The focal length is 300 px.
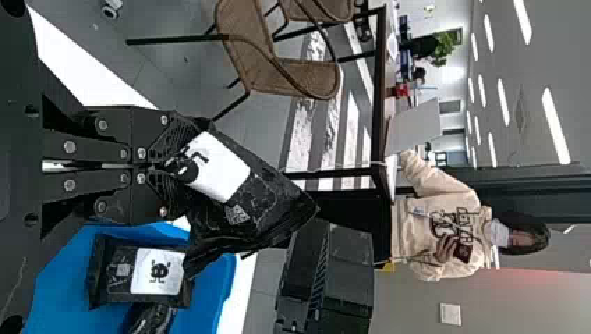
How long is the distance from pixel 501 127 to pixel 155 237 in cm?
816.1

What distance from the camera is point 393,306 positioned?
2254 mm

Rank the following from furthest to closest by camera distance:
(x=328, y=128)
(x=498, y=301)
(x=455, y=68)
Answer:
(x=455, y=68)
(x=328, y=128)
(x=498, y=301)

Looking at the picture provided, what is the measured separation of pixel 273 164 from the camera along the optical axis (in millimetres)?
2410

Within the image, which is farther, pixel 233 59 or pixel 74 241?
pixel 233 59

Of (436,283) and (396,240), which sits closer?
(396,240)

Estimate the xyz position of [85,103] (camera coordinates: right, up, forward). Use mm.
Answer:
(-279, 83, 397)

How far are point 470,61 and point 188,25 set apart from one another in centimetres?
987.8

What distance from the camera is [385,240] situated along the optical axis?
5.195 ft

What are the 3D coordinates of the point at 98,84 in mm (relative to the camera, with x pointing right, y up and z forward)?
(-274, 113, 414)

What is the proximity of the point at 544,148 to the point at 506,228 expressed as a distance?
445.2 centimetres

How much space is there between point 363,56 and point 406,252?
1400mm

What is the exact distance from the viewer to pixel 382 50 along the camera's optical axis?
1.66m

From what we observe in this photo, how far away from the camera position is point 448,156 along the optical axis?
10665mm

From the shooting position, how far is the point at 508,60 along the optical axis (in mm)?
6315

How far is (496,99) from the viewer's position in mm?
7260

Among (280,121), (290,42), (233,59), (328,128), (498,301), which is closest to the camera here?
(233,59)

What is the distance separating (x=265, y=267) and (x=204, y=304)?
6.092 ft

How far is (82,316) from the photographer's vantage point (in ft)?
1.23

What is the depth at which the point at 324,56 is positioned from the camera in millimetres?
3723

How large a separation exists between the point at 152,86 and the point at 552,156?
5.44 metres

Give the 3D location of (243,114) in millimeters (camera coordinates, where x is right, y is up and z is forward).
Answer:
(-363, 354, 2086)

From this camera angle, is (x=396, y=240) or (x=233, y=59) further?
(x=396, y=240)
